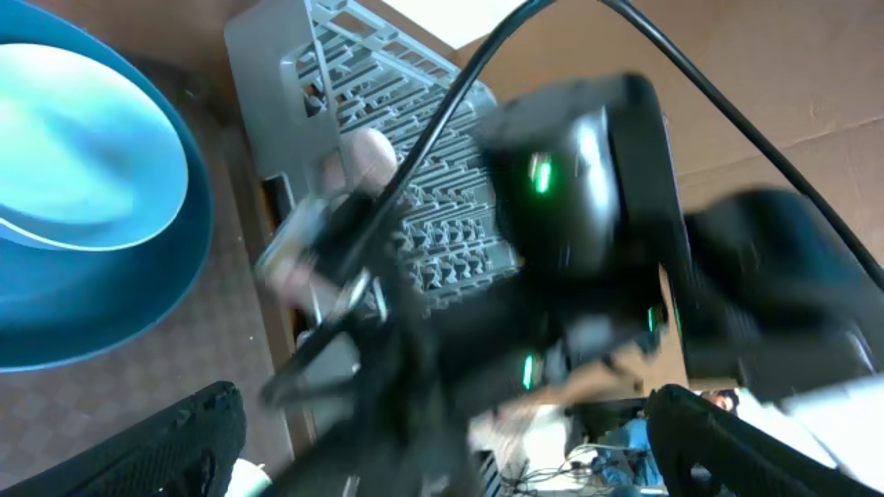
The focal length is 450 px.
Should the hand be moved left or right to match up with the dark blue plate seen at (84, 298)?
Left.
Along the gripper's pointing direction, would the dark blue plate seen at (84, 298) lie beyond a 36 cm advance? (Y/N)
N.
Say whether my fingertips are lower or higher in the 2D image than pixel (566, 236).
Lower.
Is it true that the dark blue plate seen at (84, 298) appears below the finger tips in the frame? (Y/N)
N.
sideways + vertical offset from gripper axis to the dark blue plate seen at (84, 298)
Left: 21.9 cm and down: 7.4 cm.
